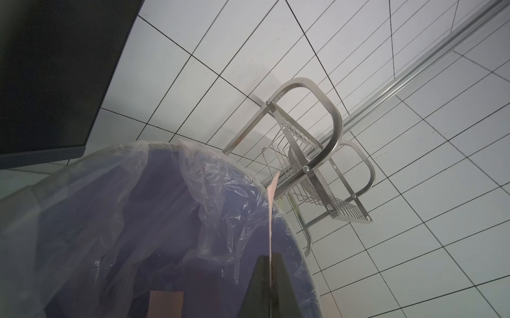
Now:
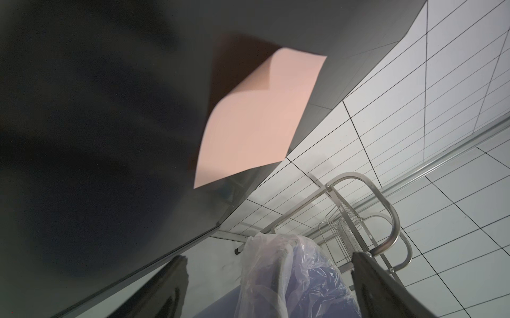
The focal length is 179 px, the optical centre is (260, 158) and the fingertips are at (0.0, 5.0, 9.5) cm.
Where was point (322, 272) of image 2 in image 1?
[242, 191]
